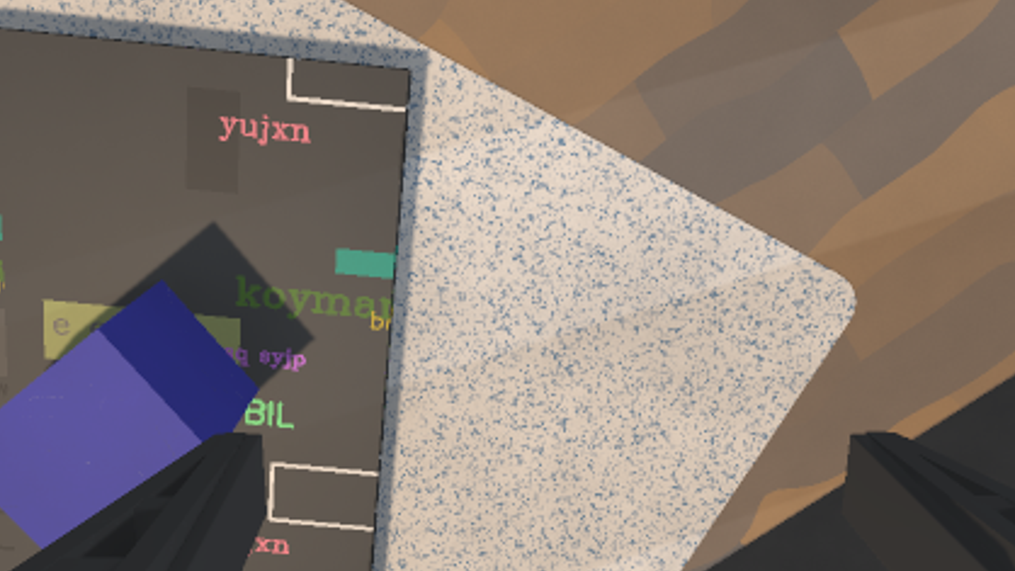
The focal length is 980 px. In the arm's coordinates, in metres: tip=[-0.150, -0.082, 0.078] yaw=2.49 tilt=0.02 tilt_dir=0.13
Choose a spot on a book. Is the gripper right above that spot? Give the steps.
Book: pixel (234, 239)
Where the gripper would land: (511, 212)
Error right in the image ≈ -0.077 m
Error up in the image ≈ -0.006 m
Image right, in the arm's axes = (cos(yaw), sin(yaw)) = (cos(2.49), sin(2.49)) = (-0.795, 0.606)
Image up, in the arm's axes = (-sin(yaw), cos(yaw)) = (-0.606, -0.795)
Move = error right × image right + error up × image up = -0.077 × (-0.795, 0.606) + (-0.006) × (-0.606, -0.795) = (0.065, -0.042) m
Target = tip + move = (-0.150, -0.082) + (0.065, -0.042) = (-0.085, -0.124) m
Length of the move = √(0.065² + (-0.042)²) = 0.077 m
Lined up (within 0.02 m)? 0.077 ≥ 0.02, so no
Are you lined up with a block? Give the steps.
Block: pixel (108, 416)
Where the gripper would land: (511, 212)
Error right in the image ≈ -0.098 m
Error up in the image ≈ -0.040 m
Image right, in the arm's axes = (cos(yaw), sin(yaw)) = (cos(2.49), sin(2.49)) = (-0.795, 0.606)
Image up, in the arm's axes = (-sin(yaw), cos(yaw)) = (-0.606, -0.795)
Move = error right × image right + error up × image up = -0.098 × (-0.795, 0.606) + (-0.040) × (-0.606, -0.795) = (0.102, -0.028) m
Target = tip + move = (-0.150, -0.082) + (0.102, -0.028) = (-0.048, -0.110) m
Length of the move = √(0.102² + (-0.028)²) = 0.106 m
Lined up (within 0.02 m)? 0.106 ≥ 0.02, so no
